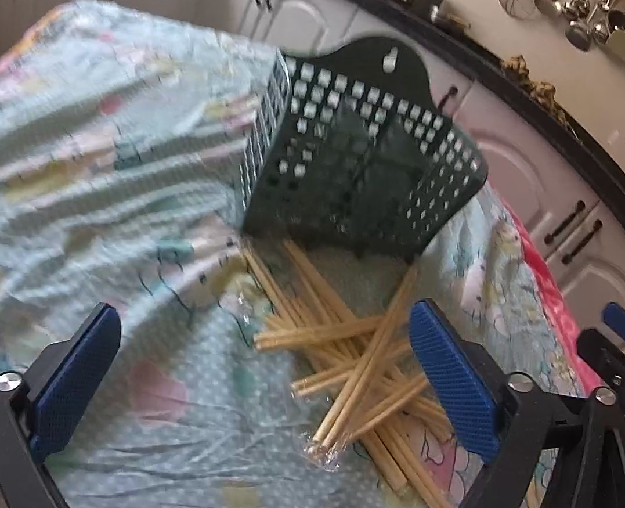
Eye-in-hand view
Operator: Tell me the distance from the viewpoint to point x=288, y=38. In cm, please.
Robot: 101.6 centimetres
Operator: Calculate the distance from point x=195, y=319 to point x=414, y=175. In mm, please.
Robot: 176 millimetres
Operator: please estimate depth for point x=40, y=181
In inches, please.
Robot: 7.8 inches
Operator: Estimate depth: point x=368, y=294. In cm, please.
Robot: 28.0 centimetres
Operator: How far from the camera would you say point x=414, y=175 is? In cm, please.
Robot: 24.5 centimetres
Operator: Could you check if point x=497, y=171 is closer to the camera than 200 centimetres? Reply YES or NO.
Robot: YES
